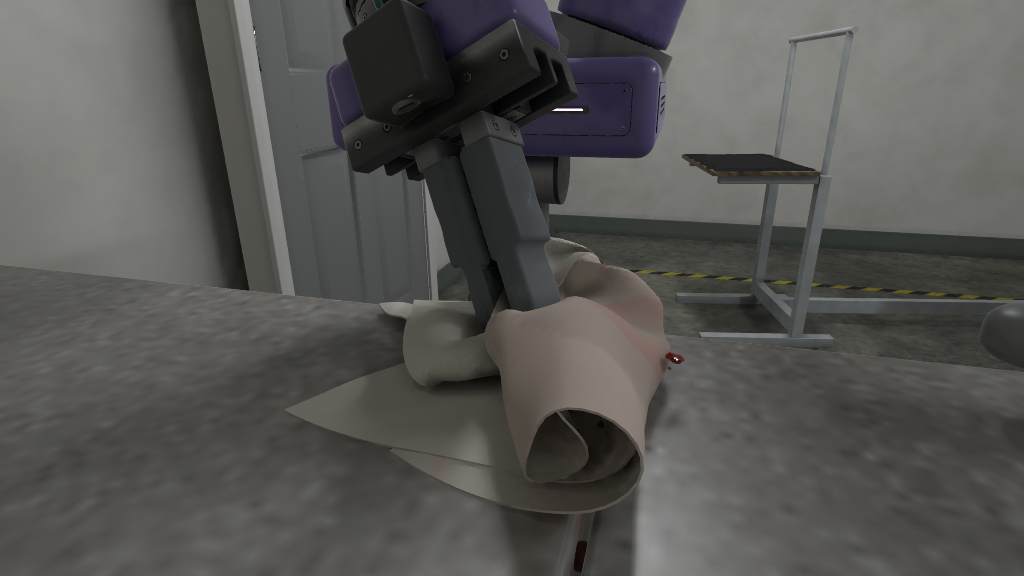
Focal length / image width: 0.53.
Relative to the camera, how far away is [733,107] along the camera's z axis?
3.30 m

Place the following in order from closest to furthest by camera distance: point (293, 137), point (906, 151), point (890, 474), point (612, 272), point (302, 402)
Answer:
point (890, 474) → point (302, 402) → point (612, 272) → point (293, 137) → point (906, 151)

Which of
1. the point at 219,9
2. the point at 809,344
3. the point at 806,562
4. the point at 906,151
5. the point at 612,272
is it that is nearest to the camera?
the point at 806,562

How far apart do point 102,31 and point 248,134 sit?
30.2cm

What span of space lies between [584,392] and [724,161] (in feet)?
7.30

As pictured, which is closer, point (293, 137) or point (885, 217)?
point (293, 137)

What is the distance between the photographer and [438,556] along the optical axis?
5.27 inches

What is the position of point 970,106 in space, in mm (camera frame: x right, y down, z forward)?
(2462, -975, 2984)

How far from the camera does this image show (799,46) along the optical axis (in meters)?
3.11

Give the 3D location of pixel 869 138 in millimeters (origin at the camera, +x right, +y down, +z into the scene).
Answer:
(2034, -851, 3162)

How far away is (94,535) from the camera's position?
14.1 cm

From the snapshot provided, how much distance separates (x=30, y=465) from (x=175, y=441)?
0.128ft

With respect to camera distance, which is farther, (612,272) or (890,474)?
(612,272)

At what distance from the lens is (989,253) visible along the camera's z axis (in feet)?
10.43

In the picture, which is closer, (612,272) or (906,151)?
(612,272)

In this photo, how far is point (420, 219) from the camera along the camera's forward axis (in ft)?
6.81

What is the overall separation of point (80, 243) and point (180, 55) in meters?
0.47

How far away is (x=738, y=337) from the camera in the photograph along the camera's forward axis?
2157 mm

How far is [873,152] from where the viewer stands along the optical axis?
3.18 metres

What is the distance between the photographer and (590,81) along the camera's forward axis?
55.9cm

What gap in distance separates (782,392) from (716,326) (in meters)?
2.28

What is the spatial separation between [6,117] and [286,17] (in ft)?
1.99

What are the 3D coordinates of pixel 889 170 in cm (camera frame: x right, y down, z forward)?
(216.6, -67.4, 318.7)
